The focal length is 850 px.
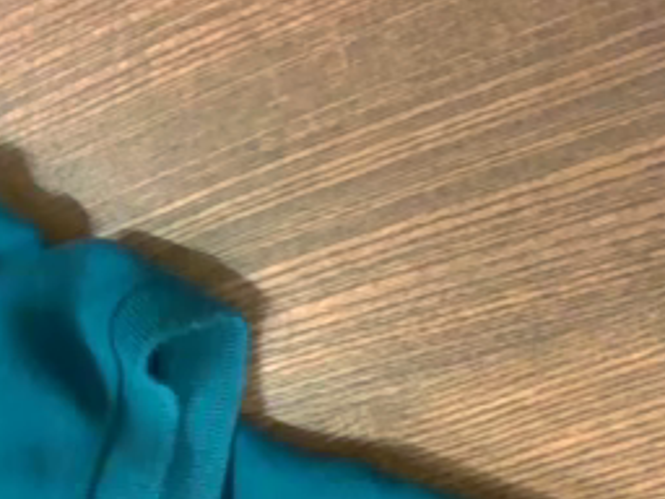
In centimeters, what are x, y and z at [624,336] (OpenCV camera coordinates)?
(7.4, 2.2, 21.0)

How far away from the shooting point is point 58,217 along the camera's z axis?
25.1cm

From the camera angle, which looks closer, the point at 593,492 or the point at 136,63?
the point at 593,492

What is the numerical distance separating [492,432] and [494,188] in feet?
0.209

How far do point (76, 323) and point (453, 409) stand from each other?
104 millimetres

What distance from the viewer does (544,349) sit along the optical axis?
0.703 ft

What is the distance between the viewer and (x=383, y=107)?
22.9 cm

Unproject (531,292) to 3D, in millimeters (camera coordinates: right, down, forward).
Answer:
(51, 11, 216)

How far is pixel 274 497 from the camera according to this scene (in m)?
0.227

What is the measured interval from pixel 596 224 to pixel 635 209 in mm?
10

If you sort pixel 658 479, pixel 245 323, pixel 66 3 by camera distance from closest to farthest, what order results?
pixel 658 479
pixel 245 323
pixel 66 3

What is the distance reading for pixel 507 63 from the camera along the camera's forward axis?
0.221m

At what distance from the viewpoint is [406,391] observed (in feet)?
0.730

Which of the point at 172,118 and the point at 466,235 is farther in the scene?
the point at 172,118

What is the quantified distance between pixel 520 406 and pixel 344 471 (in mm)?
50

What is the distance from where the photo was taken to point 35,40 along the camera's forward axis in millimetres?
256

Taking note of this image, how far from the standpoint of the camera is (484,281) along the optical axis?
21.9 centimetres

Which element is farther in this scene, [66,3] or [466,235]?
[66,3]

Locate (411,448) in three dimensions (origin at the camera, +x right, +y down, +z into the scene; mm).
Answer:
(21, 53, 221)

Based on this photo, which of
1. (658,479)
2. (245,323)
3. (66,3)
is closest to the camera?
(658,479)

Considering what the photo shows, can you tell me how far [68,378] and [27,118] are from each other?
81 millimetres

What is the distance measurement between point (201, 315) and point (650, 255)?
11.6cm

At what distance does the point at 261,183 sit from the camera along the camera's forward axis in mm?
236
